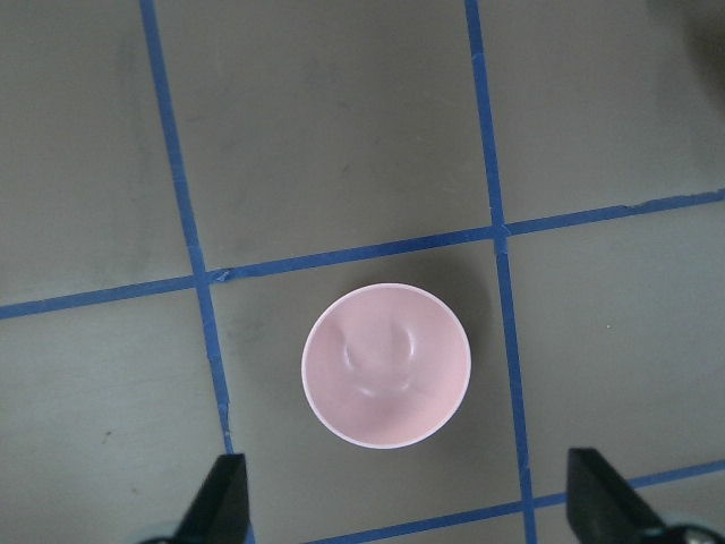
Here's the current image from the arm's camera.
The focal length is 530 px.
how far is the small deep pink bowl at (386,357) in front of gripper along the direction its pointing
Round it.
approx. 23 centimeters
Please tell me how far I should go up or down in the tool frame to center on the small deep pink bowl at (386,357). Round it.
down by 3 centimeters
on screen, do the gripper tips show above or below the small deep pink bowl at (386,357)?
below
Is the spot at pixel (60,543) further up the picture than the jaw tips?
no
